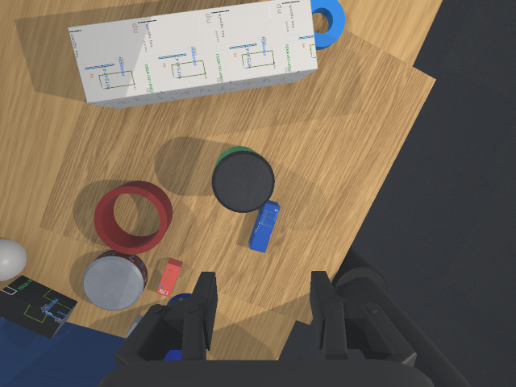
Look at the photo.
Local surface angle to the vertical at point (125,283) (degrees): 90
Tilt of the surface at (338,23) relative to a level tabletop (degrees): 0
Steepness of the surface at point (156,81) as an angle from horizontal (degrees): 0
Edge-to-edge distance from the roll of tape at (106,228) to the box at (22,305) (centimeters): 13
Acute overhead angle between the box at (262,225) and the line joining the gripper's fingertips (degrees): 71
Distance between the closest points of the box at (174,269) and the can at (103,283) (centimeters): 2
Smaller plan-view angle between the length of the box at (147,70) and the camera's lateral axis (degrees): 9
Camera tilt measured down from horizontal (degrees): 77
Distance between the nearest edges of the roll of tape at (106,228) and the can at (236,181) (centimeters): 8
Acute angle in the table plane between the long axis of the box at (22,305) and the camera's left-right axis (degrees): 33
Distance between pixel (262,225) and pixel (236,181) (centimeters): 12
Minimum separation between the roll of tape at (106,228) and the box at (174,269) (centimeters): 4
